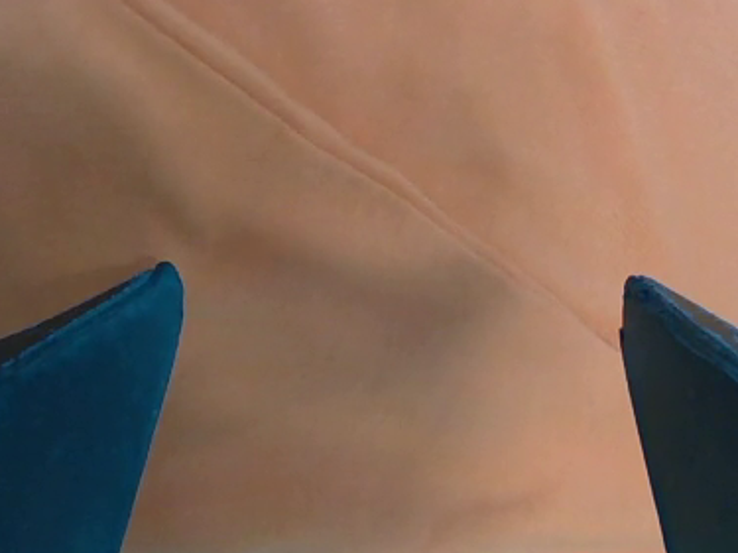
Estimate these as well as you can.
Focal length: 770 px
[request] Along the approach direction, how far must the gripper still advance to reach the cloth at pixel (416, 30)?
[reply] 70 millimetres
